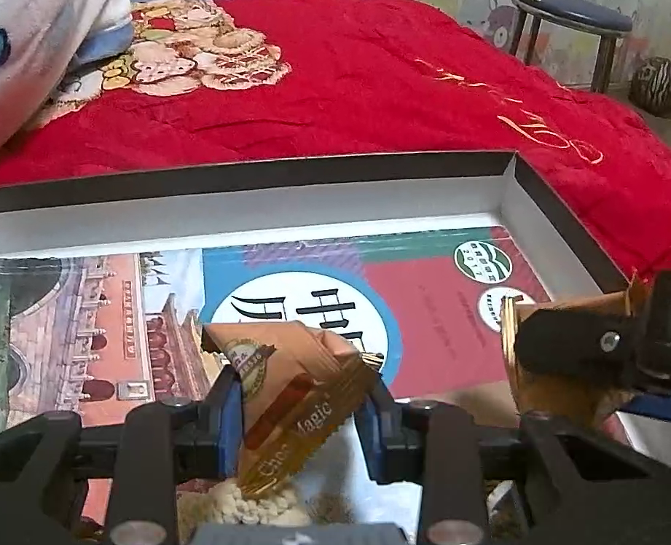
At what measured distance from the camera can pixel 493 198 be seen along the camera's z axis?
0.291 metres

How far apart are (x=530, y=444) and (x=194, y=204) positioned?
20.4 centimetres

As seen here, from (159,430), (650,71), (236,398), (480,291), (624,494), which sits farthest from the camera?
(650,71)

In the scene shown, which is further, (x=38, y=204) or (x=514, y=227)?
(x=514, y=227)

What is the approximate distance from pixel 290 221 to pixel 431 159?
8.0 cm

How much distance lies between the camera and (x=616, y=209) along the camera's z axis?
29.3 centimetres

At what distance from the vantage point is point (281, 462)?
140mm

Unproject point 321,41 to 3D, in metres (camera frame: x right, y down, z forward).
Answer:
(-0.012, -0.228, 0.504)

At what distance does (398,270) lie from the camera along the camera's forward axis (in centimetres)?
25.4

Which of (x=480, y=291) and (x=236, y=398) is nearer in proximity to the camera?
(x=236, y=398)

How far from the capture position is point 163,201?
0.249m

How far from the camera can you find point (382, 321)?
9.06 inches

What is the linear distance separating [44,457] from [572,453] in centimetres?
8.9

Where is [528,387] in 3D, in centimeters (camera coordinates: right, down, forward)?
(6.0, 3.6, 16.0)

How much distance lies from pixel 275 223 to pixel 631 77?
7.298 feet

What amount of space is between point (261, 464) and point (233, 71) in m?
0.368

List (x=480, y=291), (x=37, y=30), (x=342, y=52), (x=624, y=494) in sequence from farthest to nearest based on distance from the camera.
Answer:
(x=342, y=52), (x=37, y=30), (x=480, y=291), (x=624, y=494)

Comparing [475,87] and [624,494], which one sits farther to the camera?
[475,87]

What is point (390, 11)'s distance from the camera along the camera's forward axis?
2.031 feet

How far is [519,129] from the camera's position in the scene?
0.379 metres

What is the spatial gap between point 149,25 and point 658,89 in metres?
2.009

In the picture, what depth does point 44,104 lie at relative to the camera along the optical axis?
37.3 centimetres

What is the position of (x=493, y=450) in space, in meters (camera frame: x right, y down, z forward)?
(0.029, 0.032, 0.092)
